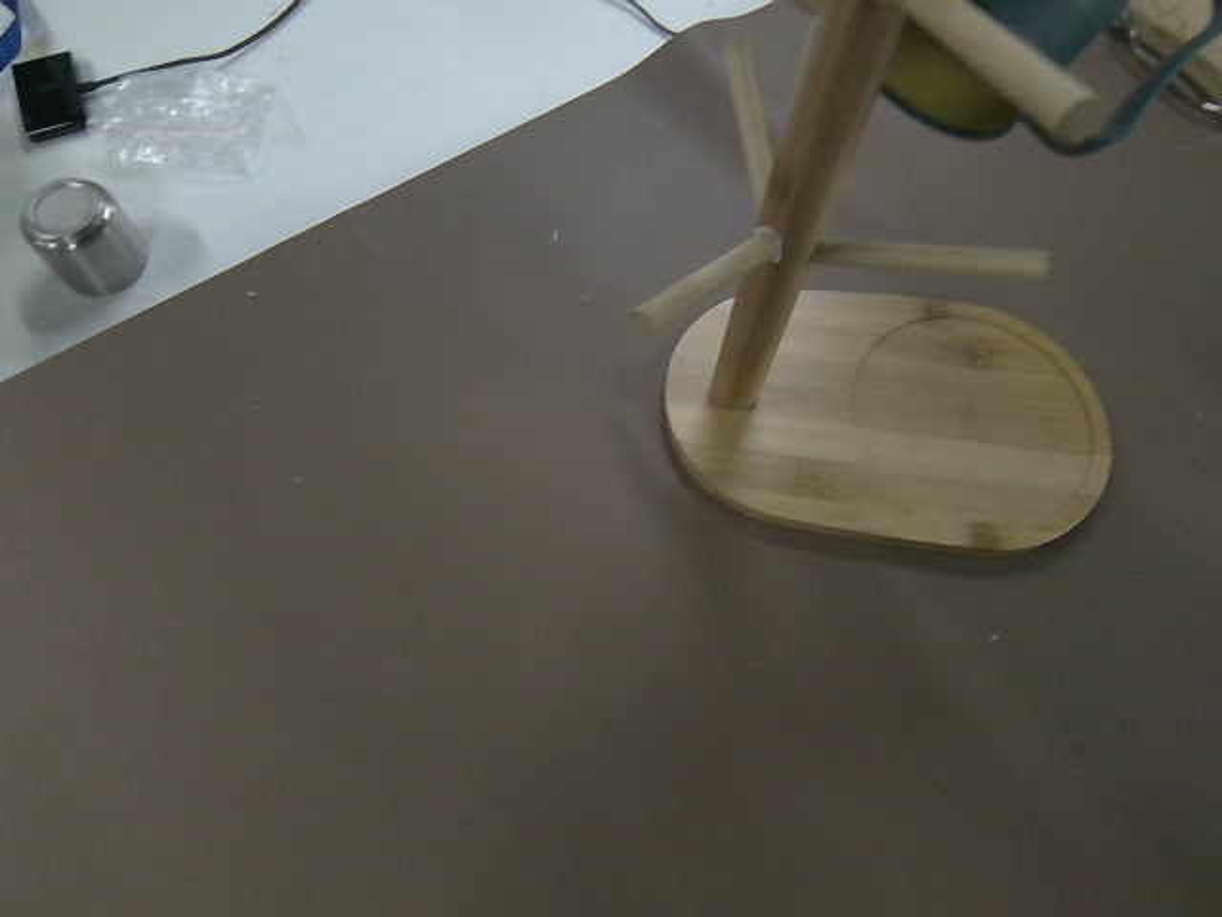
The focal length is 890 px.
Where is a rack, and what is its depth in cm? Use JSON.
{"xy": [879, 421], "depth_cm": 43.5}
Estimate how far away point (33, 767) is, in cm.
36.4
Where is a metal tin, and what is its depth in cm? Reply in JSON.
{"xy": [83, 234], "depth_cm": 53.2}
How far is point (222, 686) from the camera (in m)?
0.38
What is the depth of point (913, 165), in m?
0.51
